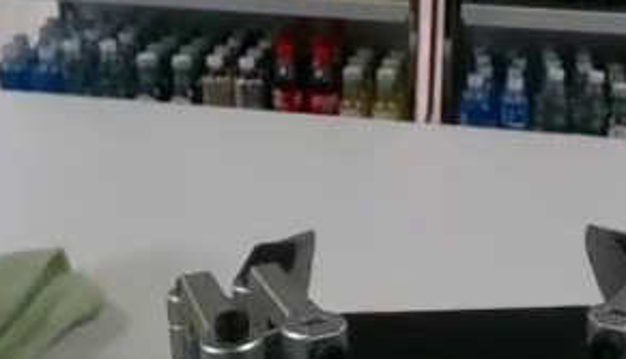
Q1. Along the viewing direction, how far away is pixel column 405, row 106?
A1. 150.4 centimetres

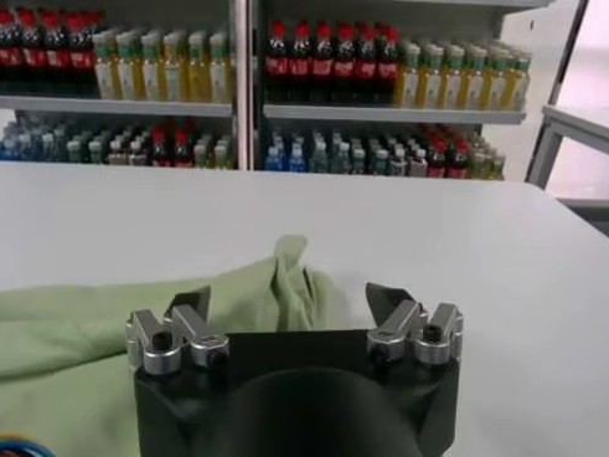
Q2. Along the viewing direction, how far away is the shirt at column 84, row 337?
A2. 28.0 centimetres

